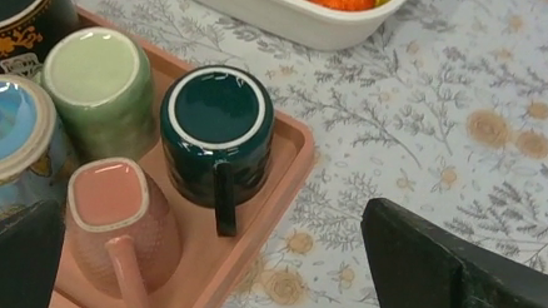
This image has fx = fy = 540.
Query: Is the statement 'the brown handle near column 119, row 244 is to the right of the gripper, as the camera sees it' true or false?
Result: false
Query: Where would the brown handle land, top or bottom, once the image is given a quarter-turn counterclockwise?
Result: bottom
